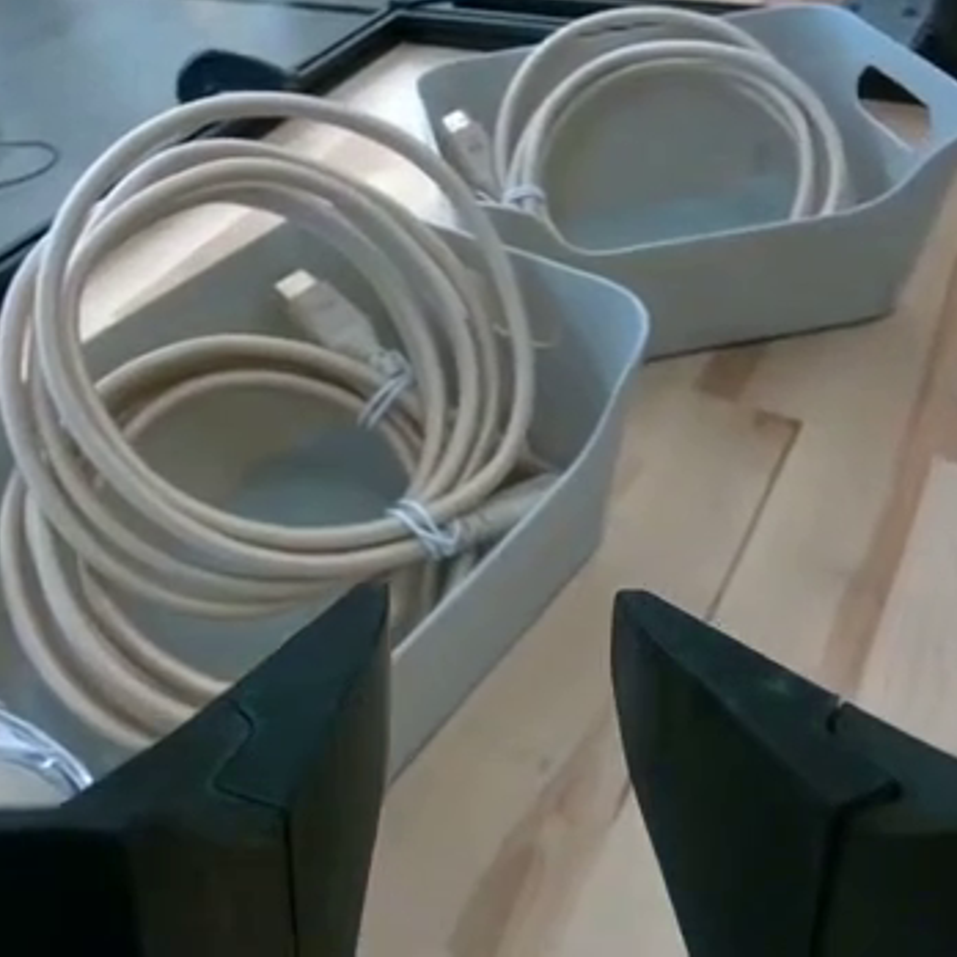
Q: In the gripper frame, what is the left/right and up/down move toward the flatter coil near (675,133) in inches? Roughly is fine.
A: Right by 4 in, up by 2 in.
Q: How much does the wrist need to advance for the fingertips to be even with the flatter coil near (675,133) in inches? Roughly is fine.
A: 14 in.
